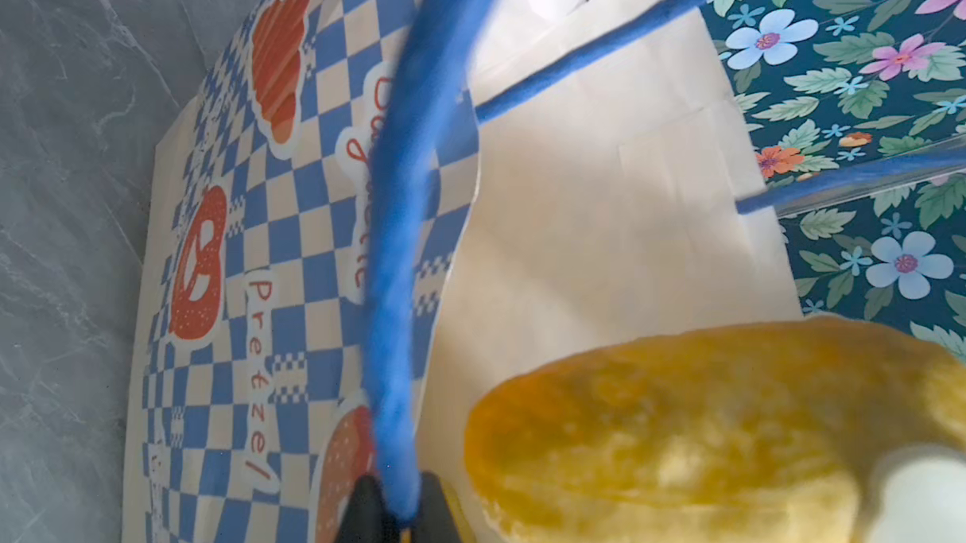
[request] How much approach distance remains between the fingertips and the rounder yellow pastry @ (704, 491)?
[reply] 0.6 centimeters
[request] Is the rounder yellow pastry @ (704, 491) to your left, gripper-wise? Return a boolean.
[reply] false
